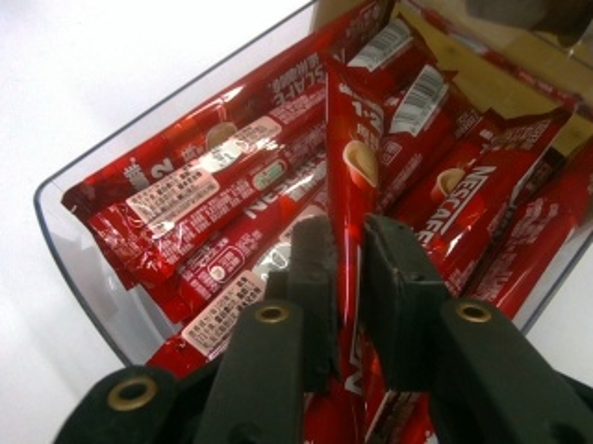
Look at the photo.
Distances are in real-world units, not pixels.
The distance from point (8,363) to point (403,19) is 20cm.
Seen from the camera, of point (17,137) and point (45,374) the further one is point (17,137).
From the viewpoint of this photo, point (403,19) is 17cm away.
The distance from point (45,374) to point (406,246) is 14cm.
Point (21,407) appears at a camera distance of 14cm.
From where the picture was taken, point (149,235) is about 12cm away.
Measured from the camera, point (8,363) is 15cm away.
